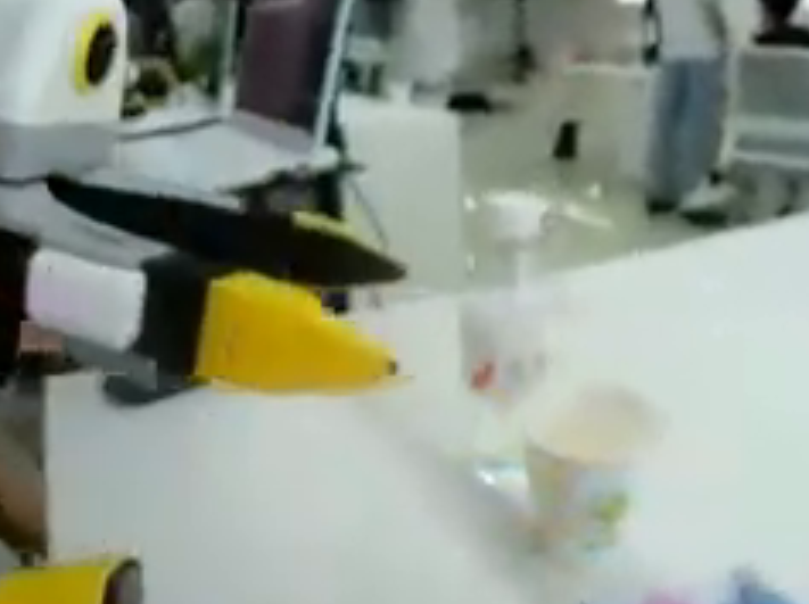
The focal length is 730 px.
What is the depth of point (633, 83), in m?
4.533
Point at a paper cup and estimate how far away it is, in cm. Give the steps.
Location: (578, 455)
Endpoints: (527, 448), (630, 485)
Span in the image = √((630 − 527)² + (485 − 448)²) = 109 px
Actual span ≈ 5.4 cm
Depth = focal length × actual span ÷ span in the image = 730 × 5.4 ÷ 109 = 36.2 cm
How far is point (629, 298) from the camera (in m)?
0.743
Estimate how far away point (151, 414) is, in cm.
49.8
